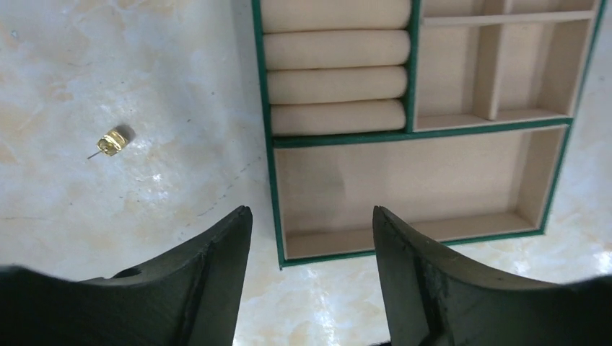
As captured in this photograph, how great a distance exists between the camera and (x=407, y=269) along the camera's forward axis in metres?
0.10

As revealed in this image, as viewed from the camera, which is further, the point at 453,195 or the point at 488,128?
the point at 453,195

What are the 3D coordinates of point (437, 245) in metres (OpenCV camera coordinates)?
(0.040, 0.023, 0.097)

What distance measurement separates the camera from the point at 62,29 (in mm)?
135

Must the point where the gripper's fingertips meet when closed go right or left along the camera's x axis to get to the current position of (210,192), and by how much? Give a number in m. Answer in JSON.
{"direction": "left", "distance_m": 0.055}

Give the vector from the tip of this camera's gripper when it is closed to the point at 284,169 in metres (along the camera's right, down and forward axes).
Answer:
(-0.014, -0.022, 0.022)

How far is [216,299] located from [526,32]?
0.630ft

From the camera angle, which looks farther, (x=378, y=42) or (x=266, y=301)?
(x=266, y=301)

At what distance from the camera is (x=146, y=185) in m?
0.17

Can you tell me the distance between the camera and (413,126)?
14.8cm

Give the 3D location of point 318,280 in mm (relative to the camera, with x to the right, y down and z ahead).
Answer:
(5, 69, 201)

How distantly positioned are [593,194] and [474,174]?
9.2cm

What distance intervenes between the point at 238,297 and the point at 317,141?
0.07 meters

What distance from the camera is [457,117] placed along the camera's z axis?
16.4 cm

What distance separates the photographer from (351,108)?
0.471 feet

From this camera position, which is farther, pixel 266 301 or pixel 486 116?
pixel 266 301

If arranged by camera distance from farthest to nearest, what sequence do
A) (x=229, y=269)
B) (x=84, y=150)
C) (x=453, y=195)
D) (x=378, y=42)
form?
1. (x=453, y=195)
2. (x=84, y=150)
3. (x=378, y=42)
4. (x=229, y=269)

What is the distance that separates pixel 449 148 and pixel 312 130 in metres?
0.09

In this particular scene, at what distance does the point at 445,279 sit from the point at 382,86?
0.10 metres

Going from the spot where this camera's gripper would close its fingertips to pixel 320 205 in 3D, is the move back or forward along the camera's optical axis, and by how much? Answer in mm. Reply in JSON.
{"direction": "forward", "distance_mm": 32}

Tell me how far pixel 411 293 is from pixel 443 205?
0.372 ft

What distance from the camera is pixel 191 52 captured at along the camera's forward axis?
145 mm

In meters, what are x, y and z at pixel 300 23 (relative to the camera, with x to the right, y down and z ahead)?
(-0.004, -0.062, 0.128)

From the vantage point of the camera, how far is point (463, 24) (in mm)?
138

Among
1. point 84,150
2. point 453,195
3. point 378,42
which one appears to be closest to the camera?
point 378,42

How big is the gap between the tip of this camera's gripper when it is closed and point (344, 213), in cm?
4.1

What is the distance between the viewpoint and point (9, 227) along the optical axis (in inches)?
6.43
